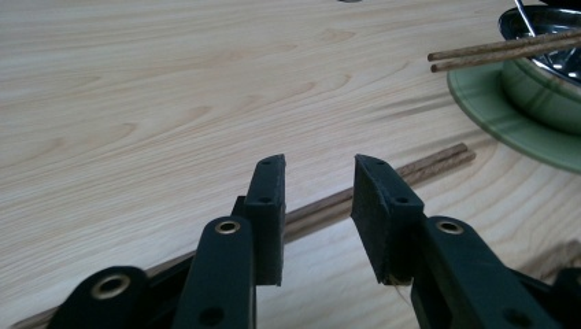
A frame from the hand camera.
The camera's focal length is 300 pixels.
What distance separates pixel (515,34) from the camera? A rough figure will do. Tell me briefly.
Answer:
Depth: 230mm.
How far from the camera would you say pixel (341,151) is? A rough figure will do. Answer in a sentence.
Answer:
The depth is 195mm.
what is distance of pixel (73,73) to the camera
A rough figure will do. Answer in a sentence.
Answer:
The depth is 228mm.
